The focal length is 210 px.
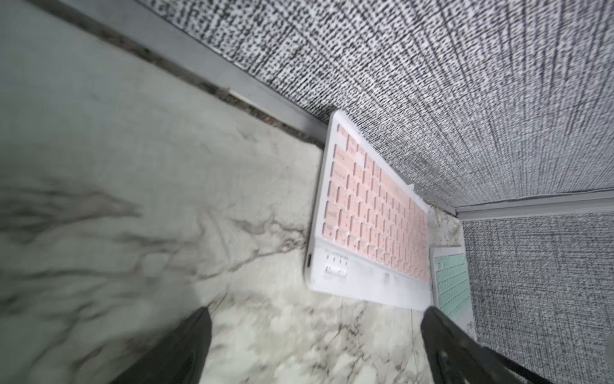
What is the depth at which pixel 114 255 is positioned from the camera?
0.270 feet

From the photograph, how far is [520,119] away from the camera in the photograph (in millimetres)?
237

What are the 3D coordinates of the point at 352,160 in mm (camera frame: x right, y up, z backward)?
(38, 32, -207)

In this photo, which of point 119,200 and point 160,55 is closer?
point 119,200

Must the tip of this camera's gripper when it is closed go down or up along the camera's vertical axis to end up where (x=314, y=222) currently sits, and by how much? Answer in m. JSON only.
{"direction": "up", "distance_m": 0.032}

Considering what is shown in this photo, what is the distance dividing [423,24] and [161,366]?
8.16 inches

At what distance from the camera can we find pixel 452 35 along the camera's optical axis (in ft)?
0.479

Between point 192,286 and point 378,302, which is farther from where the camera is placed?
point 378,302

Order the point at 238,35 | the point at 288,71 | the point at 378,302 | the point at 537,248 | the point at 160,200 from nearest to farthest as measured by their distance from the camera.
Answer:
1. the point at 160,200
2. the point at 238,35
3. the point at 288,71
4. the point at 378,302
5. the point at 537,248

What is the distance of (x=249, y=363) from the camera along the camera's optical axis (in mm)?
114

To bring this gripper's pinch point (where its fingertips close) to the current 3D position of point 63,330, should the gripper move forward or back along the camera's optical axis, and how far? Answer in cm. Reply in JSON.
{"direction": "back", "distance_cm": 2.4}

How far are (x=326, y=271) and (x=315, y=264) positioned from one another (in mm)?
14

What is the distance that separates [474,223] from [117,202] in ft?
2.454

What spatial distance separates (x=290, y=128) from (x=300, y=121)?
0.058 feet

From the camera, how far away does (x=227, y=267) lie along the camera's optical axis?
0.370ft

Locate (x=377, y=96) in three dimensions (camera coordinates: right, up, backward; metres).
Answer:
(0.058, 0.084, -0.195)

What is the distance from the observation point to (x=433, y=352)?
0.084 m

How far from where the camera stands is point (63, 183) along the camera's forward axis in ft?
0.247

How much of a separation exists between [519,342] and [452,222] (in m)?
0.323

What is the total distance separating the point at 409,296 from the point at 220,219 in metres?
0.248

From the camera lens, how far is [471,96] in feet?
0.662

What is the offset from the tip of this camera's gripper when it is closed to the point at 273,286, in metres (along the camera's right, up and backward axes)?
(-0.024, -0.002, -0.036)

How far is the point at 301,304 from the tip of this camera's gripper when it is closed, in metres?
0.053

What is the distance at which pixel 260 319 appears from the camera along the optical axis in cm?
12.2

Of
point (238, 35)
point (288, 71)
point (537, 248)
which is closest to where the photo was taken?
point (238, 35)

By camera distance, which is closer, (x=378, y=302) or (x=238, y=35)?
(x=238, y=35)

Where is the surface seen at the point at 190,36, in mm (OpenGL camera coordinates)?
(-72, 87, -125)
